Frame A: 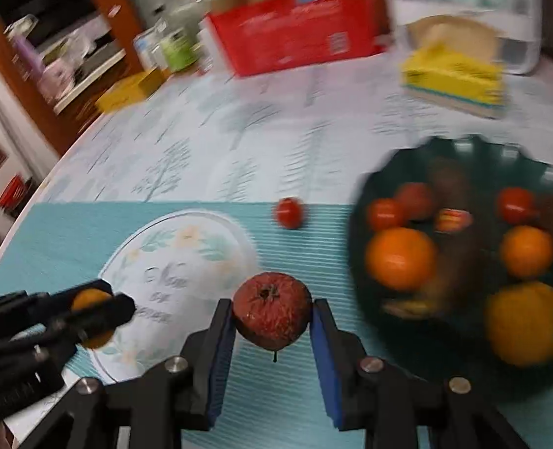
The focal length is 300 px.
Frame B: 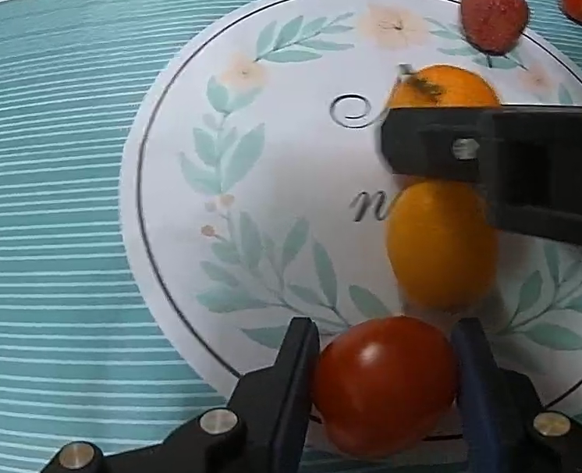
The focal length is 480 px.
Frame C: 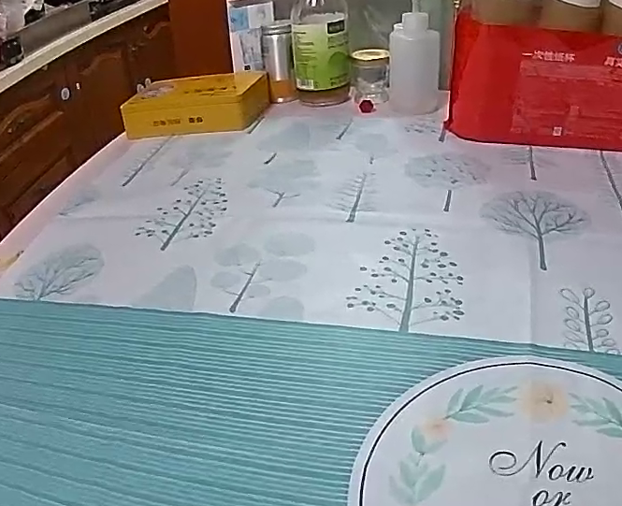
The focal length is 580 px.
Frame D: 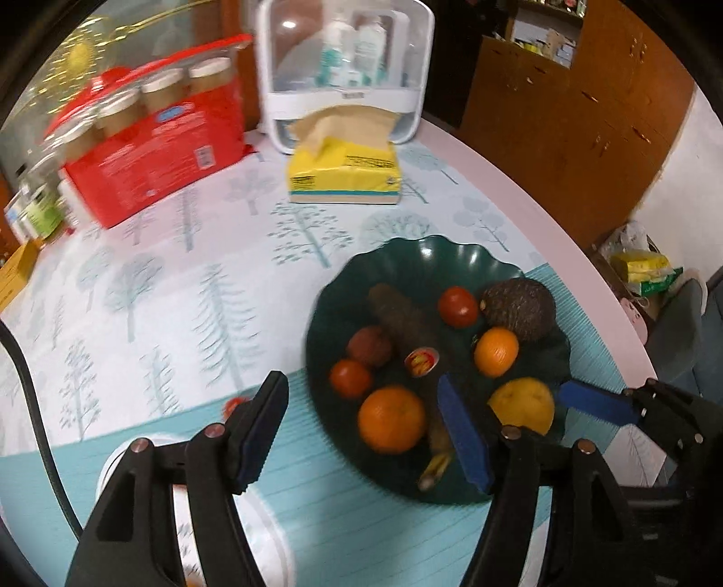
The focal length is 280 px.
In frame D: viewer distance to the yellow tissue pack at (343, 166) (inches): 11
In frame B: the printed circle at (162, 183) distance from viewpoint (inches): 6
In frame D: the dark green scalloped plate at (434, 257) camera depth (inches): 10
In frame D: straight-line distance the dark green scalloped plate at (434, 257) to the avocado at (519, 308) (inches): 4
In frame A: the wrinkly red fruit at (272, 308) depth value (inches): 4
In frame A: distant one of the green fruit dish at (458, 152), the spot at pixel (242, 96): spot at pixel (242, 96)
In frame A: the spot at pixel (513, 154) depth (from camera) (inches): 9
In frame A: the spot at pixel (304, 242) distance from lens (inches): 10
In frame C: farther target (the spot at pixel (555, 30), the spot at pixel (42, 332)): spot at pixel (555, 30)
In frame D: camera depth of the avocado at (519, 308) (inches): 8
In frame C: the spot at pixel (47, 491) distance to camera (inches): 12
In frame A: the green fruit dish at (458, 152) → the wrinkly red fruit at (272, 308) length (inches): 10
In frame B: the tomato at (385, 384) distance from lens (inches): 4
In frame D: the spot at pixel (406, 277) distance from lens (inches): 10
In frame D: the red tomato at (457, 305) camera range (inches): 9
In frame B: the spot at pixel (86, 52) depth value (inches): 7
